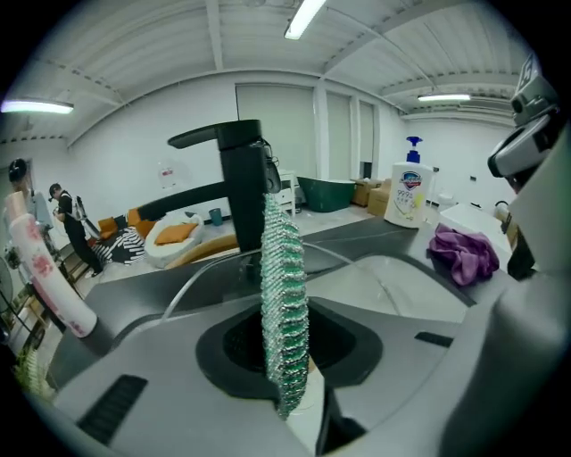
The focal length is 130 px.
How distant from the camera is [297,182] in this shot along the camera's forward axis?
2584 mm

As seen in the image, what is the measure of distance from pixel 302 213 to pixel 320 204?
38.2cm

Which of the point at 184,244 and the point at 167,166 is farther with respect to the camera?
the point at 167,166

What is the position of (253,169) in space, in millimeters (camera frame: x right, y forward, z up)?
(-30, 127, 61)

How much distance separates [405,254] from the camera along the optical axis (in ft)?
0.597

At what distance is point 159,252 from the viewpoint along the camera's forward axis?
128.3cm

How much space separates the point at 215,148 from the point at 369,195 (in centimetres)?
295.0

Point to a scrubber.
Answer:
(284, 303)

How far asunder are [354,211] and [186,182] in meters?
3.198

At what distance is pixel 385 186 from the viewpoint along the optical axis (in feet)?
6.982

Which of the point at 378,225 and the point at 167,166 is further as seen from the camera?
the point at 167,166

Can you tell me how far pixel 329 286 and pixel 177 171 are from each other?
281.2 centimetres

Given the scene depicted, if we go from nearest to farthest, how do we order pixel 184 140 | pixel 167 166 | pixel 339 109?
1. pixel 184 140
2. pixel 167 166
3. pixel 339 109

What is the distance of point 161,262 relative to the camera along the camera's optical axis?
1.256 m

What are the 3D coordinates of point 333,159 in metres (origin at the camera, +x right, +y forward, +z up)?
(1.141, 2.812, 1.642)

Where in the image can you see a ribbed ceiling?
(160, 45)

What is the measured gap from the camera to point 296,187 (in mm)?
2638

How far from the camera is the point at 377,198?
211.5 centimetres

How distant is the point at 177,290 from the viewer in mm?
148
